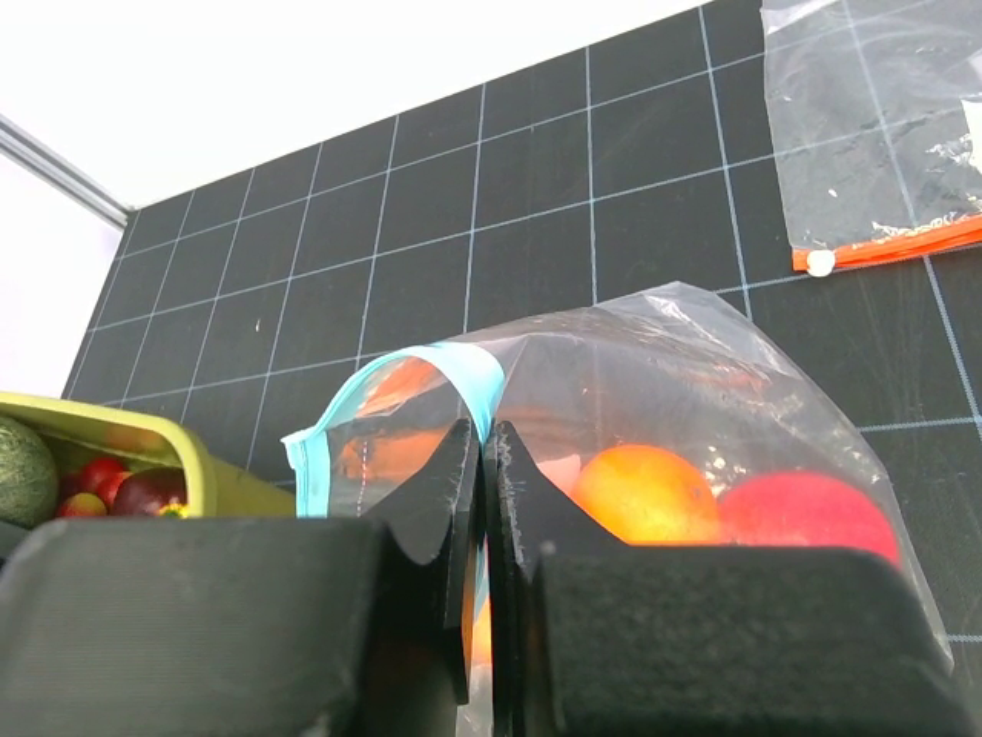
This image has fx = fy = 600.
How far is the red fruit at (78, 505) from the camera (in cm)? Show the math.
Actual span ≈ 3.2 cm
Endpoints: (62, 505), (103, 505)
Span in the image = 103 - 62 = 41 px
Distance = focal length × actual span / span in the image = 600 × 3.2 / 41 = 46.8 cm
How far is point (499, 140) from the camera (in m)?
0.568
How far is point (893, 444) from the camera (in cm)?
33.0
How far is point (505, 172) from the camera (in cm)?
54.7
